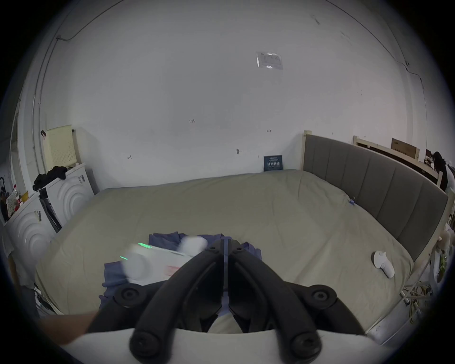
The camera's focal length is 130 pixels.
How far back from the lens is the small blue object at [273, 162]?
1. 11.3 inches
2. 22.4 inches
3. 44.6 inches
3
